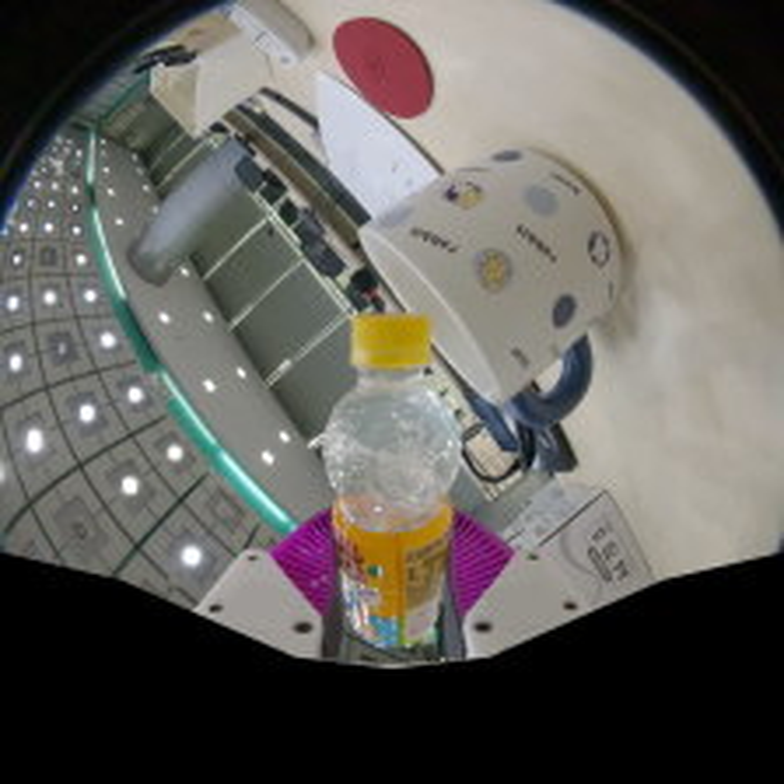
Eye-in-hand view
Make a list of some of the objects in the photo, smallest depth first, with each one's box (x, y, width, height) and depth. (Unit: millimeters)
white mug: [360, 150, 263, 256]; 79 mm
white paper: [315, 70, 126, 147]; 216 mm
white cardboard box: [500, 480, 154, 129]; 271 mm
gray cylinder: [126, 140, 122, 147]; 2937 mm

